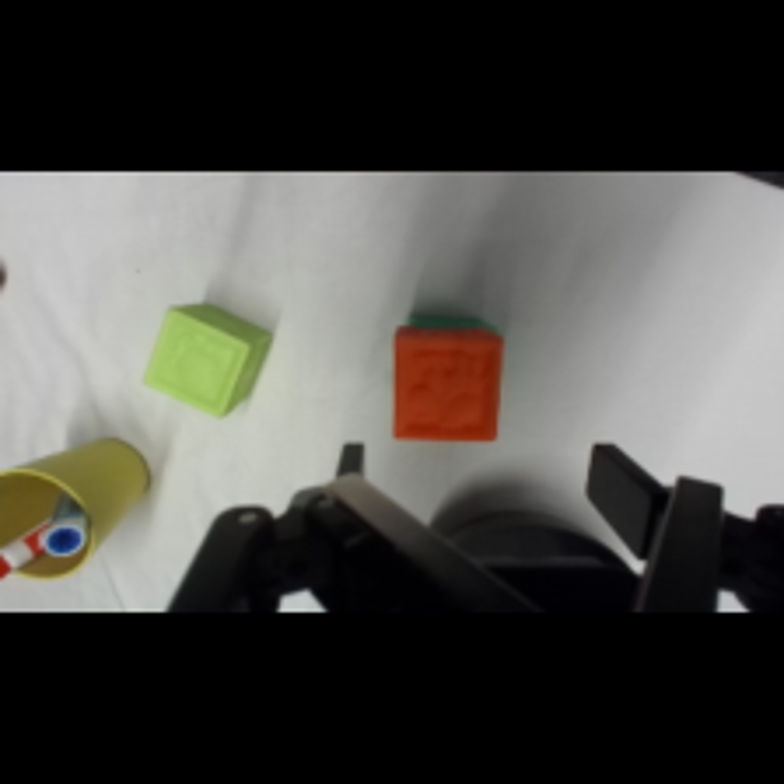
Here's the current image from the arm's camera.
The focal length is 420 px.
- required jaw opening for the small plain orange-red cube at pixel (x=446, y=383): 5.2 cm
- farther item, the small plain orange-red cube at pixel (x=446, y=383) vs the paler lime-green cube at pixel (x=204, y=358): the paler lime-green cube
